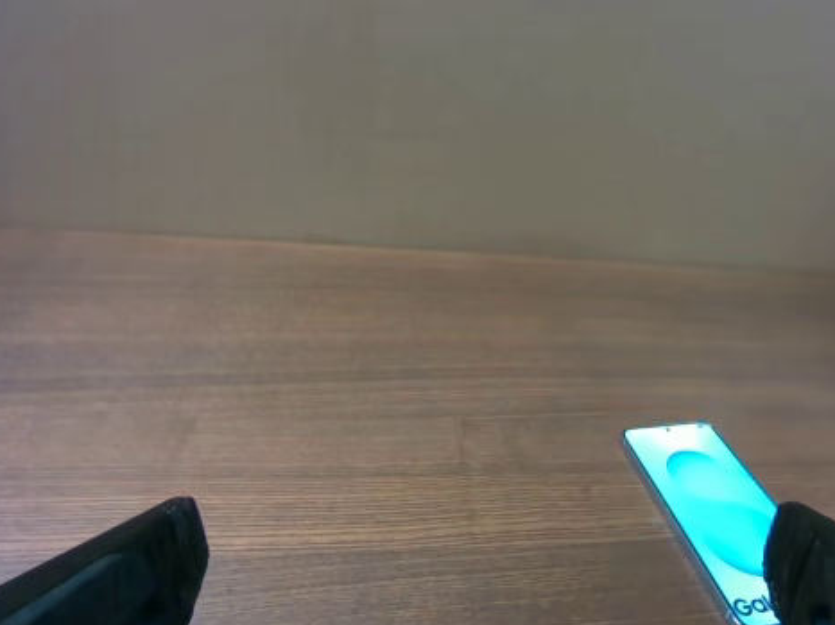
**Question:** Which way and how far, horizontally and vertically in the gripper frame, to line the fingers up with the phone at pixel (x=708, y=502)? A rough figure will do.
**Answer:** right by 13 centimeters, down by 17 centimeters

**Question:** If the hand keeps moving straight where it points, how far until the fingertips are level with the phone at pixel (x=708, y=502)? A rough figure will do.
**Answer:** roughly 19 centimeters

